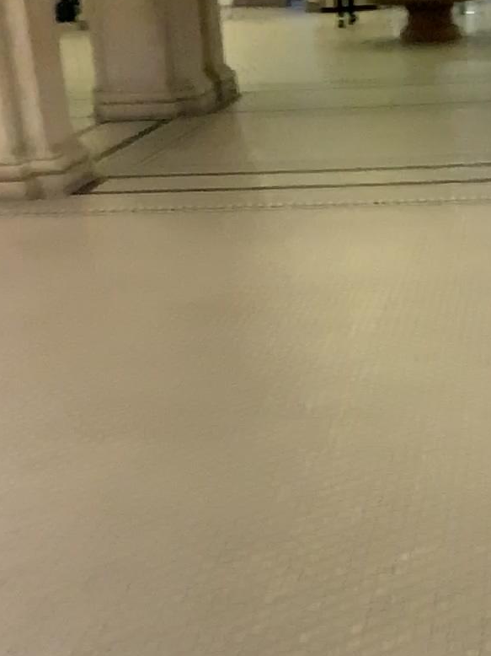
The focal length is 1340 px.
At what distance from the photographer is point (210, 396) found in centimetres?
475

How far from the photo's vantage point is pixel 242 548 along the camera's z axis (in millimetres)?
3557

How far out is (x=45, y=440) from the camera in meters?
4.49

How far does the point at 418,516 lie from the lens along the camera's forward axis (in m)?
3.64

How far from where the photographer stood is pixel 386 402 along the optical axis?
14.8ft

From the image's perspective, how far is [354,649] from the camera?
2.97m
